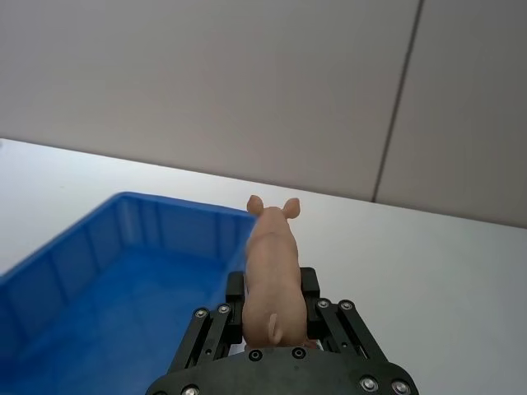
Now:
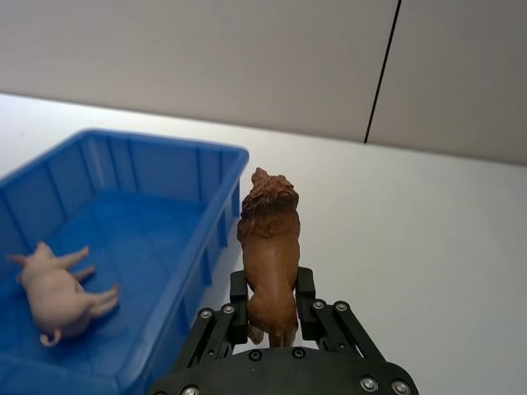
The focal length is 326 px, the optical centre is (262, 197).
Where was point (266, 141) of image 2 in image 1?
[280, 198]
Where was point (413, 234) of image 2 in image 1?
[416, 296]
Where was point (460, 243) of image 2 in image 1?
[462, 307]
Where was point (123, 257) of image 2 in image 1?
[147, 311]
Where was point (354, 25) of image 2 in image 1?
[361, 98]
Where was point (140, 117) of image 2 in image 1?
[166, 172]
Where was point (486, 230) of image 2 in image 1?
[488, 294]
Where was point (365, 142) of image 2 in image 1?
[373, 201]
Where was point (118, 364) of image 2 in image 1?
out of view
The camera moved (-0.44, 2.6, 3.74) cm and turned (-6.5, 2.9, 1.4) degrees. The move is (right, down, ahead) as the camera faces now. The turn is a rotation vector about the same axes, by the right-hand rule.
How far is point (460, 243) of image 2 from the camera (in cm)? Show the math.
Match in image 1: (462, 307)
Lens distortion: small
With the camera's turn undone = (462, 307) rotated by (6.5, -2.9, -1.4) degrees = (437, 260)
Parallax in x = 437 - 460 = -23 px
Pixels from centre = 437 - 262 = 175 px
Depth = (focal length * move right - pixels from centre * move ahead) / parallax = (326 * (-0.44) - 175 * 3.74) / (-23) = (-143.44 - 654.5) / (-23) = -797.94 / (-23) = 34.7 cm
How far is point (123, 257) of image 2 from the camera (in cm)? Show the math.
Match in image 1: (147, 311)
Lens distortion: small
With the camera's turn undone = (147, 311) rotated by (6.5, -2.9, -1.4) degrees = (135, 276)
Parallax in y = 276 - 257 = 19 px
Pixels from centre = 276 - 197 = 79 px
Depth = (focal length * move down - pixels from centre * move ahead) / parallax = (326 * 2.6 - 79 * 3.74) / 19 = (847.6 - 295.46) / 19 = 552.14 / 19 = 29.1 cm
